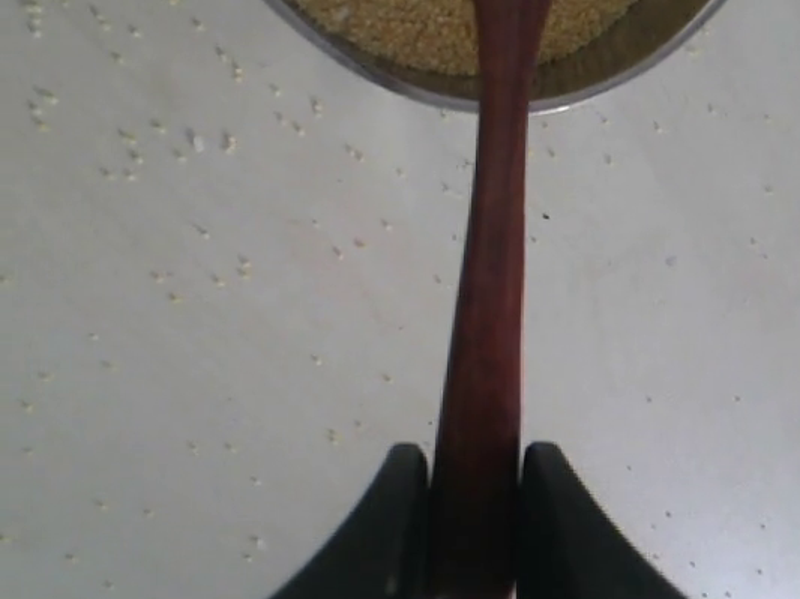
[request] Current distance from fingertips to the wooden spoon at (x=488, y=273)?
[reply] 3.7 centimetres
[request] How far away is the millet at (x=407, y=9) from the hand's fingertips?
[reply] 11.1 centimetres
